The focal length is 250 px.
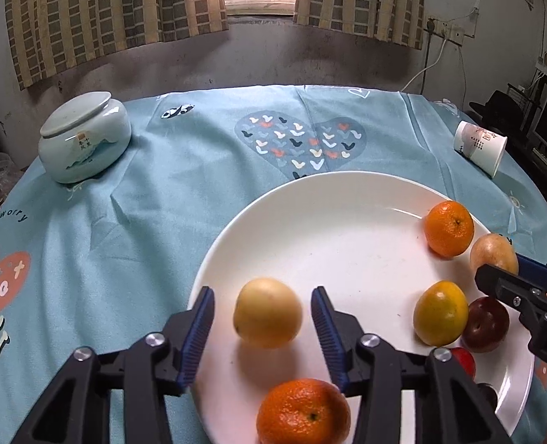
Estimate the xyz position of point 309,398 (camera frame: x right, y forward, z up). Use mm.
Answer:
(17, 90, -77)

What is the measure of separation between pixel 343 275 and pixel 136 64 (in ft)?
3.144

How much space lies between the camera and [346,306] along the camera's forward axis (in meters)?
0.158

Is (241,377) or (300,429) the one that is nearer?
(300,429)

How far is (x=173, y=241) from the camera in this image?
18.3 centimetres

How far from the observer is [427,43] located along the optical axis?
68.1 cm

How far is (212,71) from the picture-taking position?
76.9cm

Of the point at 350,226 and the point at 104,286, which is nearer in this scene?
the point at 104,286

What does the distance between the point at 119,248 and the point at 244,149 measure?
0.164m

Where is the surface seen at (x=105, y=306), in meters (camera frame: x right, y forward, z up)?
(-0.122, 0.147, -0.062)

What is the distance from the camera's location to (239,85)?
82.5 cm

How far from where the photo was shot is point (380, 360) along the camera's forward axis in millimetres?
67

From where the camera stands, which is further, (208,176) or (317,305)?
(208,176)

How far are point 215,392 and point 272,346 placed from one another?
0.038 metres

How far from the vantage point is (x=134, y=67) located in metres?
0.690

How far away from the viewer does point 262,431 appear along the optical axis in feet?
0.274

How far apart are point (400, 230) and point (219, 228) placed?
15.5 centimetres
